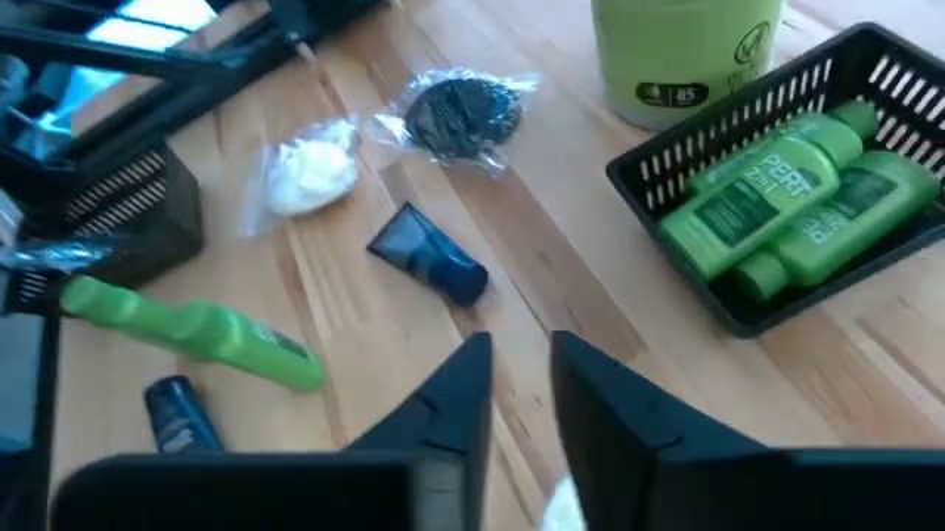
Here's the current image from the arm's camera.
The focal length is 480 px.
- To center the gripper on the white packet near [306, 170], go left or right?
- left
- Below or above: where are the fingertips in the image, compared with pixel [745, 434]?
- above
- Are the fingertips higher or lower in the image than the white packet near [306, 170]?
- lower
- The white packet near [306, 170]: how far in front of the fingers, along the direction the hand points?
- around 27.5 cm
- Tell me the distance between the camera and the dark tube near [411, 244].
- around 32.0 cm
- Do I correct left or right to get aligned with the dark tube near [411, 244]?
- left
